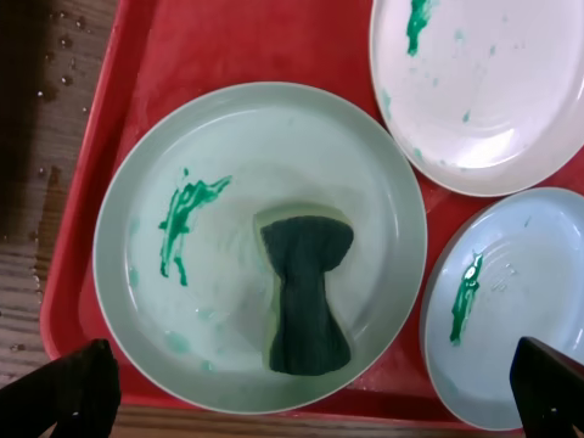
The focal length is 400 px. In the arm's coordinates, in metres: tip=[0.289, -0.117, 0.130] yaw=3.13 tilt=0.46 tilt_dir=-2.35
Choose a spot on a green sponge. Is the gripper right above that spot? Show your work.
Green sponge: at (303, 231)
Going straight down, the gripper lands at: (234, 247)
Offset right in the picture: about 0.031 m
Offset up in the picture: about 0.013 m
Picture right, in the arm's axes = (cos(yaw), sin(yaw)) = (cos(3.13), sin(3.13)) = (-1.000, 0.012)
Picture up, in the arm's axes = (-sin(yaw), cos(yaw)) = (-0.012, -1.000)
Move = offset right * picture right + offset up * picture up = 0.031 * (-1.000, 0.012) + 0.013 * (-0.012, -1.000) = (-0.031, -0.013) m
New position = tip + move = (0.289, -0.117) + (-0.031, -0.013) = (0.258, -0.130) m
Length of the move = sqrt((-0.031)^2 + (-0.013)^2) = 0.034 m
Lined up (within 0.02 m)? 0.034 >= 0.02, so no
